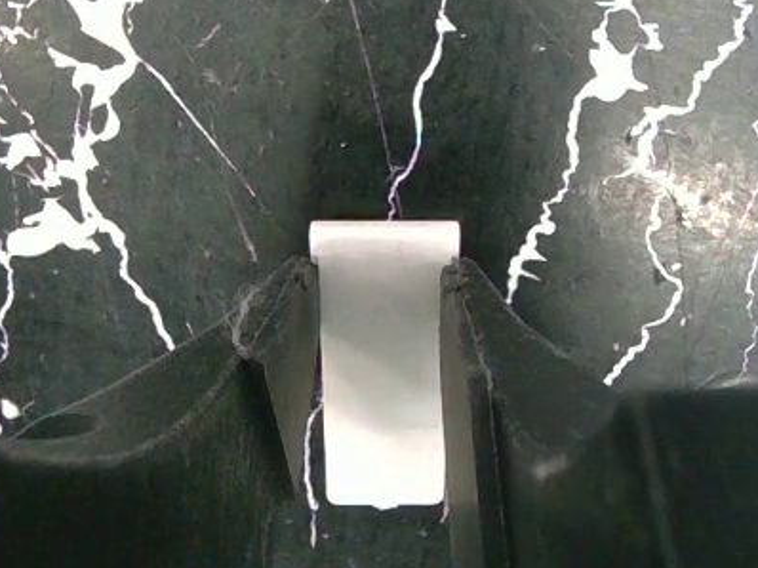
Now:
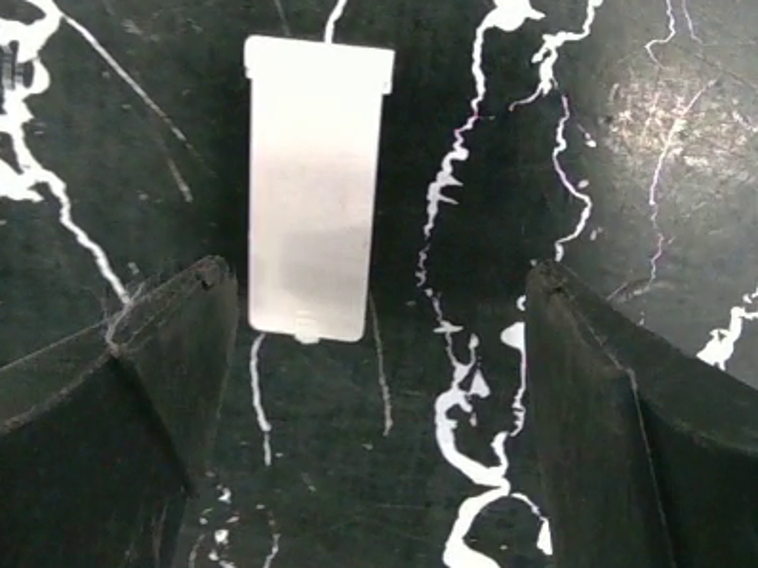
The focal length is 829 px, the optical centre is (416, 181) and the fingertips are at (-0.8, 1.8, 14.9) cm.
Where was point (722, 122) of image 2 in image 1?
out of view
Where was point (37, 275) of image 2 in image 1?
[87, 329]
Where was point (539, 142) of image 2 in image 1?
[632, 220]
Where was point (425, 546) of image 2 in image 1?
out of view
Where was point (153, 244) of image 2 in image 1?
[212, 304]
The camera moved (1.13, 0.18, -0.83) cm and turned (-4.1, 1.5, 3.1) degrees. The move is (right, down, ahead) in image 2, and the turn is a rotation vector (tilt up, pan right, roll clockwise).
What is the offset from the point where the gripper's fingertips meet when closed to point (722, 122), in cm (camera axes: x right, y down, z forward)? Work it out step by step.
Same point in image 1: out of view, so can't triangulate
Depth by eye ≈ 15.1 cm
Right of the camera = (x - centre x) * depth / focal length = (722 - 416) * 15.1 / 829 = 5.6 cm
Down from the camera = (y - centre y) * depth / focal length = (122 - 181) * 15.1 / 829 = -1.1 cm
Offset = (right, down, depth) - fingertips = (5.6, -1.1, 15.1) - (-0.8, 1.8, 14.9) = (6.4, -2.9, 0.2) cm
Between the fingers? no
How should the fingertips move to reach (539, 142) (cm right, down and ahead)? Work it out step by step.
Same point in image 1: (632, 220)
Lens distortion: small
Corrected for the turn = (632, 220) rotated by (4.1, -1.5, -3.1) degrees = (609, 150)
Shift in x = 609 - 539 = 70 px
Pixels from centre = 609 - 416 = 193 px
Depth = (focal length * move right - pixels from centre * move ahead) / shift = (829 * 1.13 - 193 * (-0.83)) / 70 = (936.77 - (-160.19)) / 70 = 1096.96 / 70 = 15.7 cm
Right of the camera = (x - centre x) * depth / focal length = (539 - 416) * 15.7 / 829 = 2.3 cm
Down from the camera = (y - centre y) * depth / focal length = (142 - 181) * 15.7 / 829 = -0.7 cm
Offset = (right, down, depth) - fingertips = (2.3, -0.7, 15.7) - (-0.8, 1.8, 14.9) = (3.1, -2.5, 0.8) cm
Between the fingers? no
